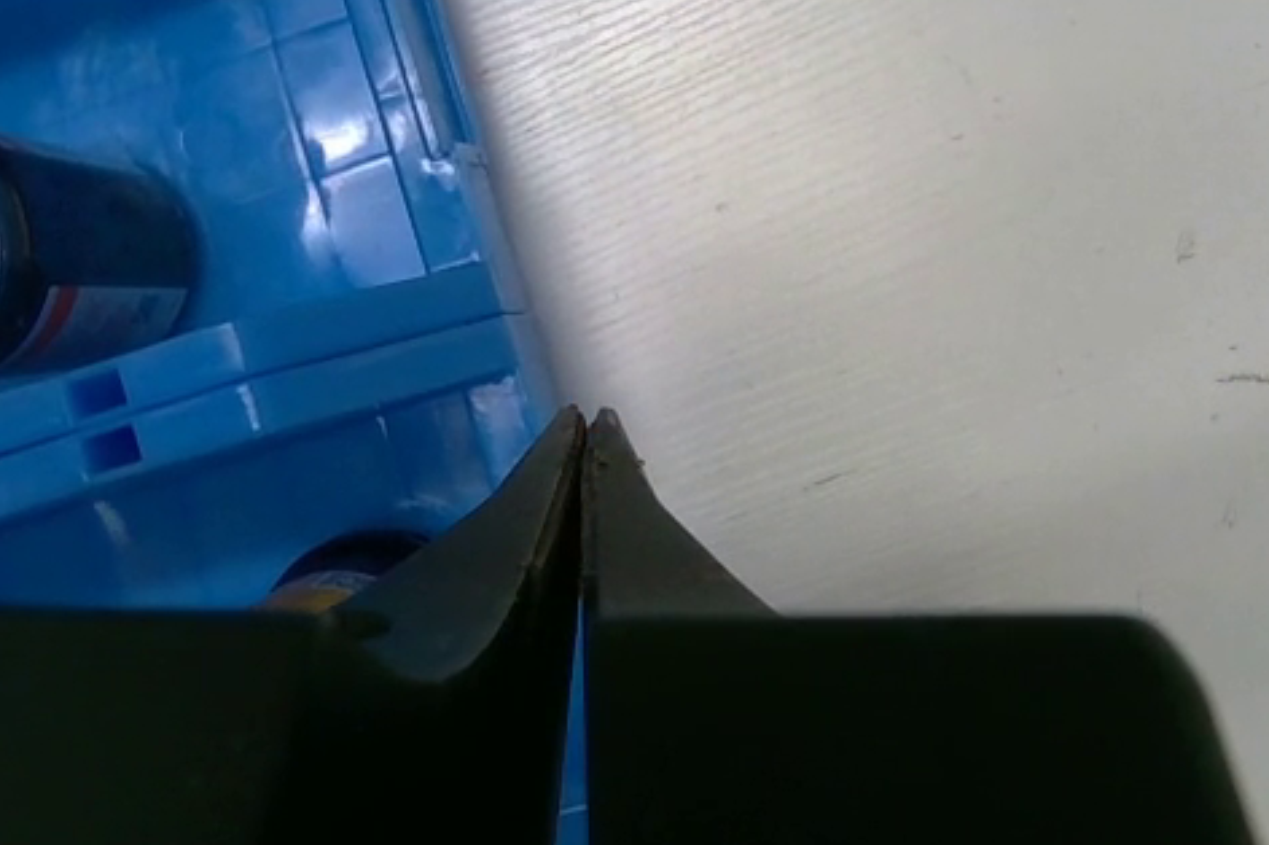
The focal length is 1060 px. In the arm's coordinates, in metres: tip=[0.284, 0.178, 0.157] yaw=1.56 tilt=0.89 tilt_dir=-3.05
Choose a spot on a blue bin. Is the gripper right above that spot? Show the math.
Blue bin: at (345, 138)
Spot straight below the gripper: (678, 378)
Offset right in the picture ≈ -0.095 m
Offset up in the picture ≈ 0.068 m
Picture right, in the arm's axes = (cos(yaw), sin(yaw)) = (cos(1.56), sin(1.56)) = (0.011, 1.000)
Picture up, in the arm's axes = (-sin(yaw), cos(yaw)) = (-1.000, 0.011)
Move = offset right × picture right + offset up × picture up = -0.095 × (0.011, 1.000) + 0.068 × (-1.000, 0.011) = (-0.069, -0.094) m
Target = tip + move = (0.284, 0.178) + (-0.069, -0.094) = (0.215, 0.084) m
Distance to move = √((-0.069)² + (-0.094)²) = 0.117 m
Lined up (within 0.02 m)? 0.117 ≥ 0.02, so no
